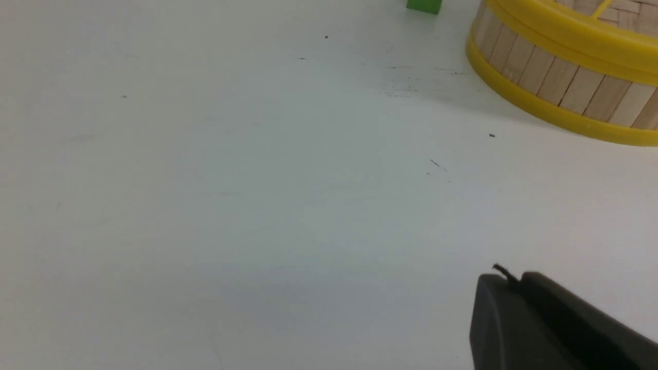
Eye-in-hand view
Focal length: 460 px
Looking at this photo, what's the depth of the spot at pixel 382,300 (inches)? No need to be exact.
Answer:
Around 9 in.
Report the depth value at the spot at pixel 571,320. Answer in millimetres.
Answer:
That's 94 mm.
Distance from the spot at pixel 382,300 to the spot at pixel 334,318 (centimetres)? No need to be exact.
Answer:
3 cm or so.
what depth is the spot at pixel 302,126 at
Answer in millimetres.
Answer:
The spot at pixel 302,126 sits about 327 mm away.
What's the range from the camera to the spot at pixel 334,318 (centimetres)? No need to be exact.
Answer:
It's about 23 cm away.
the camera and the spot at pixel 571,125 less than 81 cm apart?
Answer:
yes
